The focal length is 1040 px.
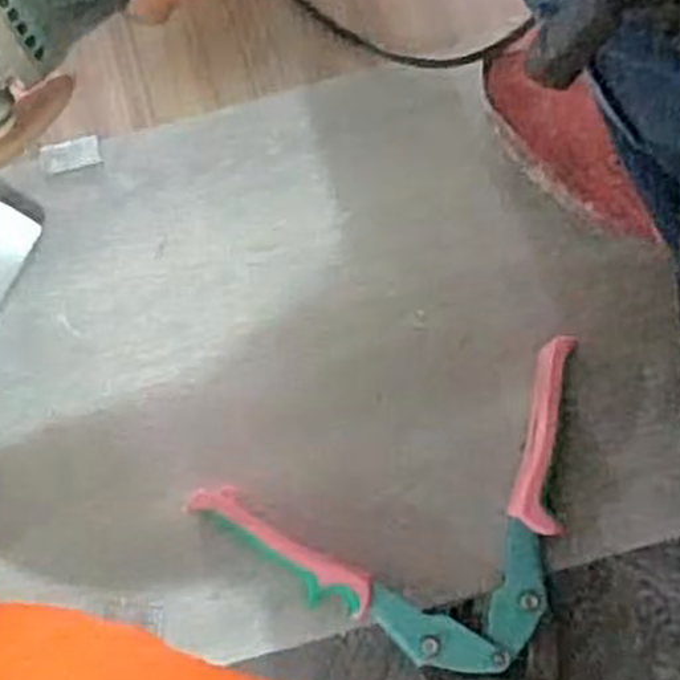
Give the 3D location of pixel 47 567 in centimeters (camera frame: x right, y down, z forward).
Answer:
(-15.6, 12.2, 53.8)

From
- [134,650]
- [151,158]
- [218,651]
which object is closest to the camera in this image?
[134,650]

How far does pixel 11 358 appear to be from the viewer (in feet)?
1.830

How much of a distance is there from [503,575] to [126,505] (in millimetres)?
201

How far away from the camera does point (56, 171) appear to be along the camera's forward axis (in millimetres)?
588

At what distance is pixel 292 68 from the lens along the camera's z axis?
24.40 inches

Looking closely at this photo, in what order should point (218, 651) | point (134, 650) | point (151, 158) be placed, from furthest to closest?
1. point (151, 158)
2. point (218, 651)
3. point (134, 650)

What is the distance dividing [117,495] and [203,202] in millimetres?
176

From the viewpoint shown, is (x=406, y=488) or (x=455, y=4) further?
(x=455, y=4)

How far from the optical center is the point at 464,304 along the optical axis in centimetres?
59.8

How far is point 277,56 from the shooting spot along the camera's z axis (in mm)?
618

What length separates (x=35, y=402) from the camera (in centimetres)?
55.5

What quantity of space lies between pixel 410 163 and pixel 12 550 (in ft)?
1.026

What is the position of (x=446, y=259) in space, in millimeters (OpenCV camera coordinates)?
(57, -46, 602)

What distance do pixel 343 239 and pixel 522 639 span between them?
0.231m

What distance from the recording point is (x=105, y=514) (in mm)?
550

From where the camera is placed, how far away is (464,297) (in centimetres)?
59.9

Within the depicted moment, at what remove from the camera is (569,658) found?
0.571m

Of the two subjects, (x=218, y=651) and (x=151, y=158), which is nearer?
(x=218, y=651)

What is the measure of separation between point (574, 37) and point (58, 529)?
0.432m

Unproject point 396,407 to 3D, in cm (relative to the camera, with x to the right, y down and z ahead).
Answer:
(2.9, 3.7, 58.6)
